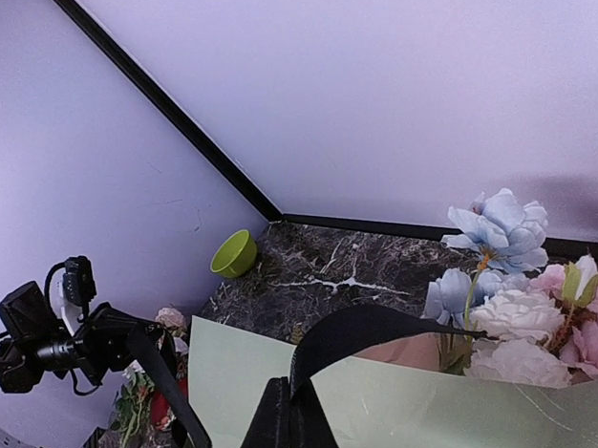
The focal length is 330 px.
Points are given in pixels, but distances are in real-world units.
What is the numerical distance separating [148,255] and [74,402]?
0.428 m

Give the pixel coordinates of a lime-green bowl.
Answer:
[232,254]

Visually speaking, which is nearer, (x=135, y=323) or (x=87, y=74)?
(x=135, y=323)

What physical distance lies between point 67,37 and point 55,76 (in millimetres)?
101

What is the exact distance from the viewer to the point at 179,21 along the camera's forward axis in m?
0.401

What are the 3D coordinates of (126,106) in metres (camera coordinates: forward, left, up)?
(0.626, 0.382, 0.262)

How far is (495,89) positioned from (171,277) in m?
0.705

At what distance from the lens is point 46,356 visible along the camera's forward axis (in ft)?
1.020

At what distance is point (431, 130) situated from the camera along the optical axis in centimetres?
30.3

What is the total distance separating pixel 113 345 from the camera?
31.7 cm

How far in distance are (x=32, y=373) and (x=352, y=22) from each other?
54.6 centimetres

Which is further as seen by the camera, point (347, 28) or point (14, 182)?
point (14, 182)

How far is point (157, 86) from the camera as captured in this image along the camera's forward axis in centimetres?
63.3

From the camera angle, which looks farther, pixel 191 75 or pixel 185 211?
pixel 185 211

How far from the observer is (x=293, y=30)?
1.000 ft

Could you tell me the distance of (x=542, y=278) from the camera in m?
0.204

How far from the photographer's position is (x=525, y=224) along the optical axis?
155 mm

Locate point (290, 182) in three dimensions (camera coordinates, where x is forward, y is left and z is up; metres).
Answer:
(0.632, 0.016, 0.080)
